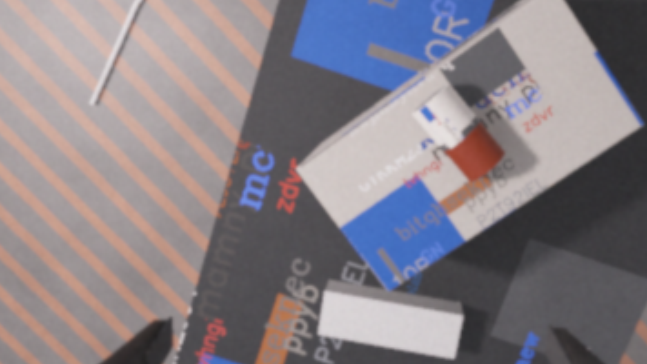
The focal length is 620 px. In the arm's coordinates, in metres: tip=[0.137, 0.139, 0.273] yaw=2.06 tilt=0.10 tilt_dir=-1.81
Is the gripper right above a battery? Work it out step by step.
Battery: pixel (458, 133)
Where the gripper would land: (392, 171)
Offset right in the image ≈ 0.036 m
Offset up in the image ≈ 0.027 m
Image right, in the arm's axes = (cos(yaw), sin(yaw)) = (cos(2.06), sin(2.06)) = (-0.470, 0.883)
Image up, in the arm's axes = (-sin(yaw), cos(yaw)) = (-0.883, -0.470)
Move = offset right * image right + offset up * image up = 0.036 * (-0.470, 0.883) + 0.027 * (-0.883, -0.470) = (-0.041, 0.019) m
Goal = tip + move = (0.137, 0.139) + (-0.041, 0.019) = (0.096, 0.158) m
Length of the move = sqrt((-0.041)^2 + 0.019^2) = 0.045 m
Lined up (within 0.02 m)? 0.045 >= 0.02, so no
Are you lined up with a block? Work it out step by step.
Block: pixel (391, 319)
Where the gripper would land: (392, 171)
Offset right in the image ≈ 0.001 m
Offset up in the image ≈ -0.128 m
Image right, in the arm's axes = (cos(yaw), sin(yaw)) = (cos(2.06), sin(2.06)) = (-0.470, 0.883)
Image up, in the arm's axes = (-sin(yaw), cos(yaw)) = (-0.883, -0.470)
Move = offset right * image right + offset up * image up = 0.001 * (-0.470, 0.883) + (-0.128) * (-0.883, -0.470) = (0.113, 0.061) m
Goal = tip + move = (0.137, 0.139) + (0.113, 0.061) = (0.250, 0.200) m
Length of the move = sqrt(0.113^2 + 0.061^2) = 0.128 m
Lined up (within 0.02 m)? 0.128 >= 0.02, so no
